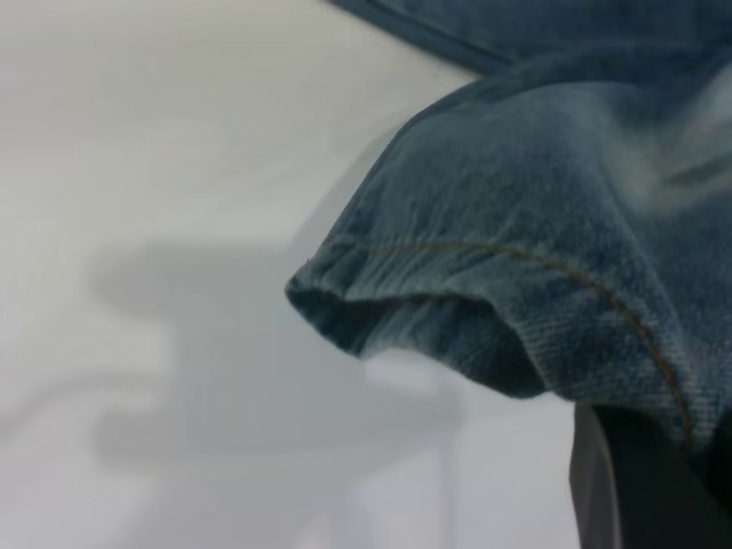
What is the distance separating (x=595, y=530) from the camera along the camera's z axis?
114 mm

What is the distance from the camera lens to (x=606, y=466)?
10.4cm

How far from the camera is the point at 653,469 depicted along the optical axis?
99 mm

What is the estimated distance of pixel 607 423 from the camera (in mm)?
112

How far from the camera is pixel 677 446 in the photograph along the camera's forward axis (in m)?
0.105

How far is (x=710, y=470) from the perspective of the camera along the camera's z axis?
9.9 centimetres

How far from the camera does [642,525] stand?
0.281 feet

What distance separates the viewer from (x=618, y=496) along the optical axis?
93 mm
